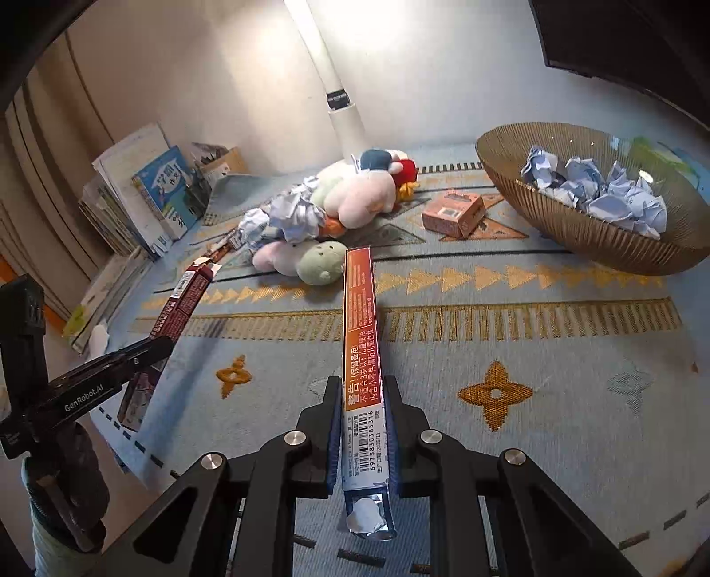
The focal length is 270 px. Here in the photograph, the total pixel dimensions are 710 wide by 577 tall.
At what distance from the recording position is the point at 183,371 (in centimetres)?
23.6

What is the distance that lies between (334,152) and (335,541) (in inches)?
22.34

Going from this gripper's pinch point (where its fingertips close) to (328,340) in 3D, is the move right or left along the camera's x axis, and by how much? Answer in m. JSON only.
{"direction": "left", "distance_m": 0.023}

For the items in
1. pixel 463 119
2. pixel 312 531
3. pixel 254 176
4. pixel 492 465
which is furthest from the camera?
pixel 254 176

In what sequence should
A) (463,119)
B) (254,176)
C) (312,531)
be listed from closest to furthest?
1. (312,531)
2. (463,119)
3. (254,176)

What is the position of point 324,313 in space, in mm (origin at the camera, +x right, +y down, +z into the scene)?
(-28, 0, 224)

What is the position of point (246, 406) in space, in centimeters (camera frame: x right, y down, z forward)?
(-8.4, 7.1, 18.8)

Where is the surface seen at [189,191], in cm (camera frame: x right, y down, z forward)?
(-42.7, -30.7, 54.6)

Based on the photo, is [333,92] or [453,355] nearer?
[453,355]

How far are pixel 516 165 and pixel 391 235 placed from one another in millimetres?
175

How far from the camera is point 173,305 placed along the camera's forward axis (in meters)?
0.192

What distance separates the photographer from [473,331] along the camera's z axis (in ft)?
0.560

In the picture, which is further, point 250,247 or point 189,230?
point 189,230

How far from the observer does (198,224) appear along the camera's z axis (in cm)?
56.6

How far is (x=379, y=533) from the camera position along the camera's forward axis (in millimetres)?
66

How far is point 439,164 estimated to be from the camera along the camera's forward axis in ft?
1.163

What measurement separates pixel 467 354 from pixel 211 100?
0.657 metres

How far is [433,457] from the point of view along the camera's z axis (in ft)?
0.232

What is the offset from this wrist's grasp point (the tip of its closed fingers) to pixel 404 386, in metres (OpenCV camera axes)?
(0.028, 0.009, 0.034)

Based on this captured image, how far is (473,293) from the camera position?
0.190m

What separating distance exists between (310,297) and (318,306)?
16 millimetres

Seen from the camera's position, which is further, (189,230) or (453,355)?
(189,230)

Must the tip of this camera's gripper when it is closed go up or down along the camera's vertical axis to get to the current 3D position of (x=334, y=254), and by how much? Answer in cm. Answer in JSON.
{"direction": "up", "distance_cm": 8.6}

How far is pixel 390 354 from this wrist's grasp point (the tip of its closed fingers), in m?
0.056

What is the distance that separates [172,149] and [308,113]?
1.187ft

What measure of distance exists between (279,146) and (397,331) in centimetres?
49.4

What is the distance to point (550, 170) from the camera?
17.7 cm
